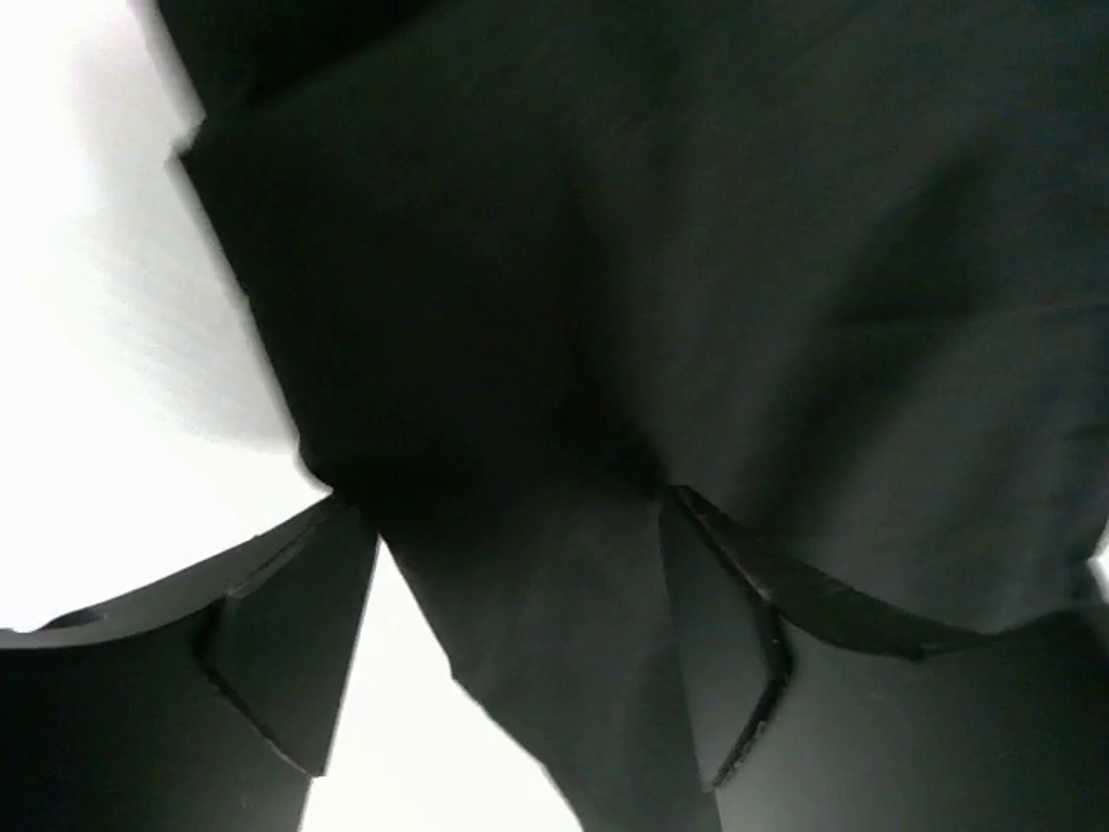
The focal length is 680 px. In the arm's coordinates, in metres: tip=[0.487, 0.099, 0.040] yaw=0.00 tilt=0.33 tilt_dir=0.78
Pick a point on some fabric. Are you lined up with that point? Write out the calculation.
Fabric: pixel (572, 255)
Spot straight below the gripper: (519, 485)
Error right in the image ≈ 0.013 m
Error up in the image ≈ 0.051 m
Image right, in the arm's axes = (cos(yaw), sin(yaw)) = (cos(0.00), sin(0.00)) = (1.000, 0.000)
Image up, in the arm's axes = (-sin(yaw), cos(yaw)) = (0.000, 1.000)
Move = error right × image right + error up × image up = 0.013 × (1.000, 0.000) + 0.051 × (0.000, 1.000) = (0.013, 0.051) m
Goal = tip + move = (0.487, 0.099) + (0.013, 0.051) = (0.500, 0.150) m
Length of the move = √(0.013² + 0.051²) = 0.053 m
Lined up (within 0.02 m)? 0.053 ≥ 0.02, so no
